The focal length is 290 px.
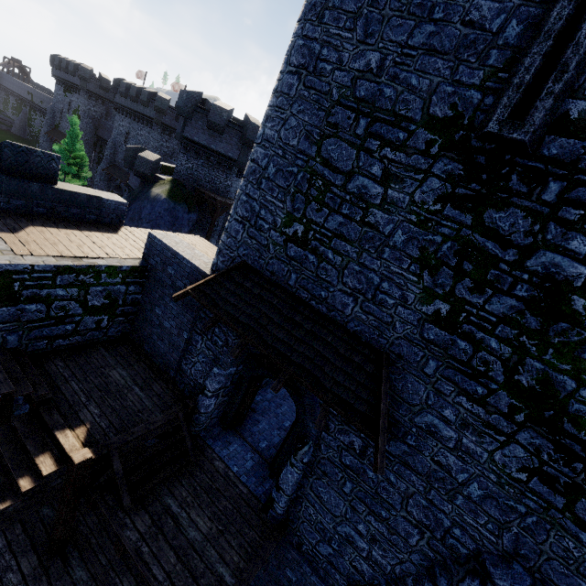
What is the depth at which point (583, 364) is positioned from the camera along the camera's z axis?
181 inches

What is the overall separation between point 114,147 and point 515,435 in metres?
52.9

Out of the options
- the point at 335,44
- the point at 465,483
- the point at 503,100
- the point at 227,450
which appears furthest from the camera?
the point at 227,450

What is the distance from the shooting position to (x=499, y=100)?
15.8ft

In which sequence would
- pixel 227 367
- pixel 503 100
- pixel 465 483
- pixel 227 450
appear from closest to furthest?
pixel 503 100, pixel 465 483, pixel 227 367, pixel 227 450

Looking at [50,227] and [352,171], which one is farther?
[50,227]

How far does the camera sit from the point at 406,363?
19.4ft

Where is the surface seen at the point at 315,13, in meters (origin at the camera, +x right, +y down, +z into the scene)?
(0.49, -6.07, 6.36)

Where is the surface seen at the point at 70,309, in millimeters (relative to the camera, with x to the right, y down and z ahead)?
(-6335, 483, 8359)

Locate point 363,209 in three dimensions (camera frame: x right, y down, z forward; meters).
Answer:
(1.47, -1.76, 6.14)

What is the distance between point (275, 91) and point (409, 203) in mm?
4419

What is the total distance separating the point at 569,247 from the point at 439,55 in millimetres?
4004

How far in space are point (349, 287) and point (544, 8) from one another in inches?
211

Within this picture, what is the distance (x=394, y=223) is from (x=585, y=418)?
14.5 ft

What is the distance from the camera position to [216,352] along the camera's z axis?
858cm

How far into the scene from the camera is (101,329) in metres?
9.45

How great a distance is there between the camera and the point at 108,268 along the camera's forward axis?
8609 mm

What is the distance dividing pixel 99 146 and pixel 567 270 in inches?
2521

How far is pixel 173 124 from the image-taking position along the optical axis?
3853 centimetres

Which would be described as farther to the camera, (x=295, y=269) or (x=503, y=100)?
(x=295, y=269)

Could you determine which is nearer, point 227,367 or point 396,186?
point 396,186

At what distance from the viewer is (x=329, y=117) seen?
6371 mm

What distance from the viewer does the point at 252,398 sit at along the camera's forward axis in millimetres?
9680
